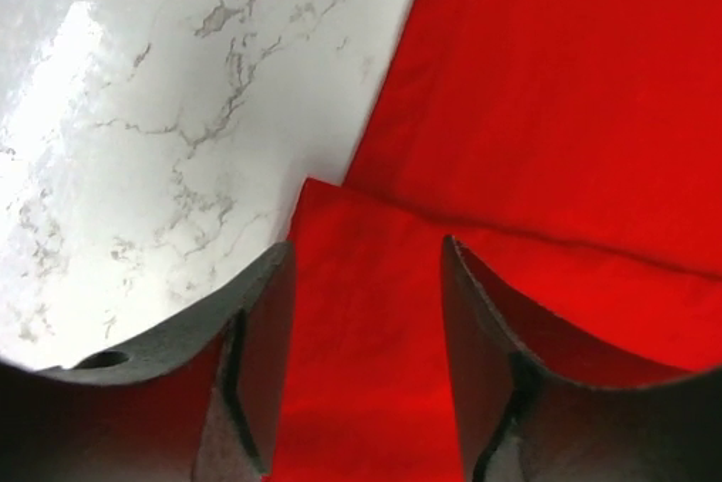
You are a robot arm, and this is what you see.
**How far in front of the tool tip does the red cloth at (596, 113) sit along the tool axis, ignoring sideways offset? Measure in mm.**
Roughly 65 millimeters ahead of the tips.

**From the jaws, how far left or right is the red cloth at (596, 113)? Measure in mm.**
It's 82 millimeters right.

